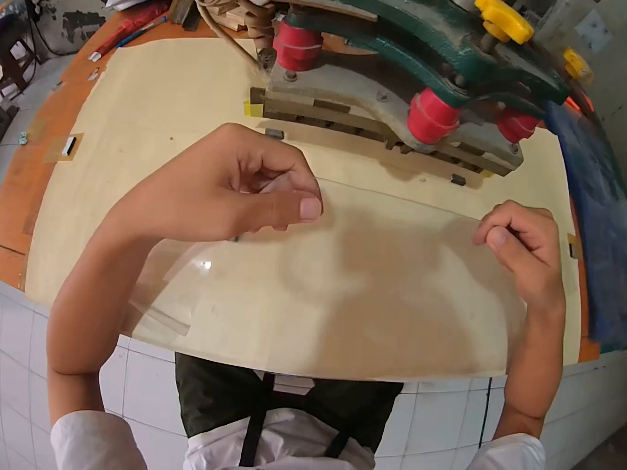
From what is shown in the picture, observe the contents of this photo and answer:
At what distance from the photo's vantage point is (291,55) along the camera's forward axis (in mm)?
194

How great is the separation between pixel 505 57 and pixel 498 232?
0.135 m

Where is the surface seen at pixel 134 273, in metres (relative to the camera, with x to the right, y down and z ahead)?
(-0.145, 0.029, 0.201)

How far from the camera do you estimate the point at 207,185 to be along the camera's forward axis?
0.148m

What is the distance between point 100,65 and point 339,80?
0.482 m

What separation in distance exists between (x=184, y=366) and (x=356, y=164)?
18.95 inches

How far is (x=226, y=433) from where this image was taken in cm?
40.2

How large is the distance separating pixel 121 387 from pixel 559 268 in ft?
4.667

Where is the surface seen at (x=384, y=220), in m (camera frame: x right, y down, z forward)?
(0.084, -0.017, 0.335)

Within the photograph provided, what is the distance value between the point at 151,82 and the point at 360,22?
345mm

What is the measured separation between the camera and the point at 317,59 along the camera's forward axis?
0.216 m

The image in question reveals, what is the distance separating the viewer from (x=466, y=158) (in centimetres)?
25.7

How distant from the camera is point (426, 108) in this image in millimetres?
180

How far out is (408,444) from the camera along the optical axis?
3.328 ft

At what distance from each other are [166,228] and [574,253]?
638 millimetres

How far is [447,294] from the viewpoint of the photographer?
319 mm

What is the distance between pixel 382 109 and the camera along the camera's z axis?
217 millimetres

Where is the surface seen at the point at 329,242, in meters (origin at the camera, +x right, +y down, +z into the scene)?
(0.017, 0.008, 0.312)
